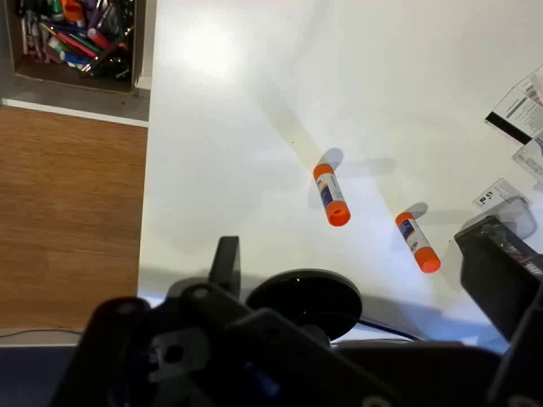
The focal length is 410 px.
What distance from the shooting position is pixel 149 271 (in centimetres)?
67.3

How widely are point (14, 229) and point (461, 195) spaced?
1.478 m

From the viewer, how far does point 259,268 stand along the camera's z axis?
0.685 metres

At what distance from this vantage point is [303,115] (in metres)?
0.518

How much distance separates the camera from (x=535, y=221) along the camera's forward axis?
667 millimetres

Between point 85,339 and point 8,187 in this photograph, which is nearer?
point 85,339

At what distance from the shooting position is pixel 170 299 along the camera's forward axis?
12.1cm

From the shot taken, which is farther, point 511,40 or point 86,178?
point 86,178

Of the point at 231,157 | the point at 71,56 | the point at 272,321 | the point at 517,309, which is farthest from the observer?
the point at 71,56

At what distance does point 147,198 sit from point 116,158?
0.859 metres

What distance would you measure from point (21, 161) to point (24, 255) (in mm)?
433

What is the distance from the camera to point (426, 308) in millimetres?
783

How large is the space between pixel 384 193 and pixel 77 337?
1.711m

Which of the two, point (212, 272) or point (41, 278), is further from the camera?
point (41, 278)

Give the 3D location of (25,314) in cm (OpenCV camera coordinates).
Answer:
(-103.0, 46.6, 174.6)

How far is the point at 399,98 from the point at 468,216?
9.83 inches

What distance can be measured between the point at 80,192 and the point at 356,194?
44.37 inches

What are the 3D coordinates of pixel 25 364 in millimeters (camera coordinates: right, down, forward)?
(-1007, 661, 1702)

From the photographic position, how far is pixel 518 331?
0.091m

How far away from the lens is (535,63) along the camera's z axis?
504 millimetres

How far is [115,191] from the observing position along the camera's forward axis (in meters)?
1.437

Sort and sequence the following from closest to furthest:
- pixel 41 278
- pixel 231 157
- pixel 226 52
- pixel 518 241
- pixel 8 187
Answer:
pixel 226 52 < pixel 231 157 < pixel 518 241 < pixel 8 187 < pixel 41 278

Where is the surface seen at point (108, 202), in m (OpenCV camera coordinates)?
(-0.573, -0.003, 1.462)
